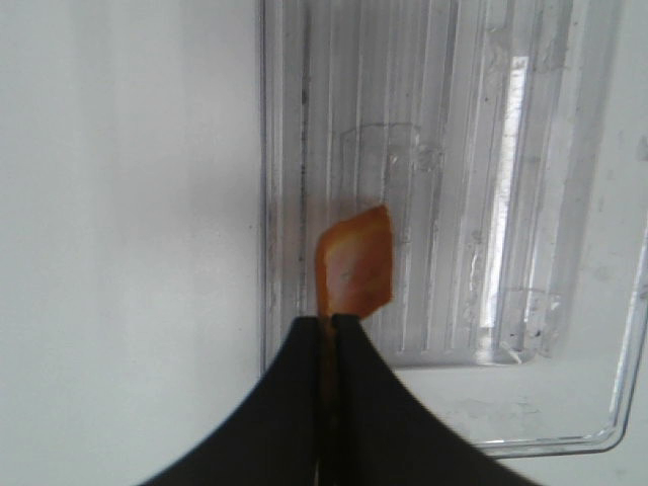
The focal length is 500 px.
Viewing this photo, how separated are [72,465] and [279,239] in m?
0.134

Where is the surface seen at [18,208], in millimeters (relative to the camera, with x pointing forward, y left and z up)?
(190, 114, 5)

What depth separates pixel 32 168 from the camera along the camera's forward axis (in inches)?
7.35

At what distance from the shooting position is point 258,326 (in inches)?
8.36

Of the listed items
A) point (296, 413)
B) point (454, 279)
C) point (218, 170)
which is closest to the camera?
point (296, 413)

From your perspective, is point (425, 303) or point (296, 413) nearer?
point (296, 413)

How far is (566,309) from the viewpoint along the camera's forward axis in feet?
0.743

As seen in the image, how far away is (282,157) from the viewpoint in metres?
0.196

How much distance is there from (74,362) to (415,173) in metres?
0.160

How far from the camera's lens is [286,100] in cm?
19.0

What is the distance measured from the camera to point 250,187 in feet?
0.647

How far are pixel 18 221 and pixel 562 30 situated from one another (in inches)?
8.67

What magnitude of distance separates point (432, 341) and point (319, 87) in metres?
0.121

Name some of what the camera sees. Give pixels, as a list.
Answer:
- strip [354, 263]

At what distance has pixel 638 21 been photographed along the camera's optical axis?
0.649ft

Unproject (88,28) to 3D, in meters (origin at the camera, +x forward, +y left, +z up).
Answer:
(0.177, 0.082, 0.067)

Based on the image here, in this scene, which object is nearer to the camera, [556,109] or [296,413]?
[296,413]

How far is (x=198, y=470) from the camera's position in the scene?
62mm
